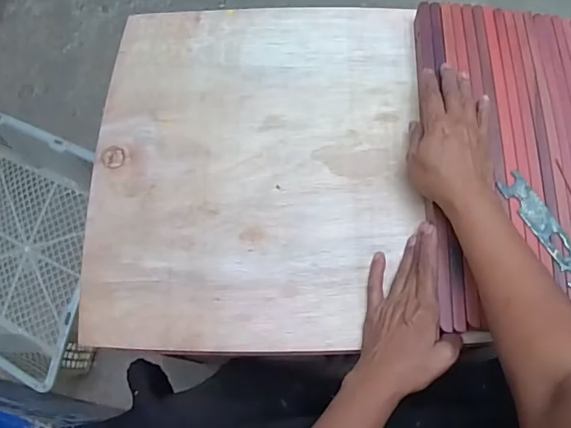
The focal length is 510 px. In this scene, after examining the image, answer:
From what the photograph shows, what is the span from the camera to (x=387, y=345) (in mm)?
412

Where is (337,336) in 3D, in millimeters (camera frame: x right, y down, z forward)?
(46, 115, 463)

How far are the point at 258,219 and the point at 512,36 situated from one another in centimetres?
35.4

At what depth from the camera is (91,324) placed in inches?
18.93

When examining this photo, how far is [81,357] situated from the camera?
0.767m

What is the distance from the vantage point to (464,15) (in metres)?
0.529

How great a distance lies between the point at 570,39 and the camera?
51.1 centimetres

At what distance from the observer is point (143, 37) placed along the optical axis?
23.14 inches

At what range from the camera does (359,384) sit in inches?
15.62

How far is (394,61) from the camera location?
0.553 meters

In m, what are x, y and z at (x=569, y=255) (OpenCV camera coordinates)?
(0.272, 0.042, 0.433)

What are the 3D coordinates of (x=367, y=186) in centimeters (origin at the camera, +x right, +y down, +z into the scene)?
(8.3, -2.8, 51.0)

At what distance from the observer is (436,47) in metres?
0.516
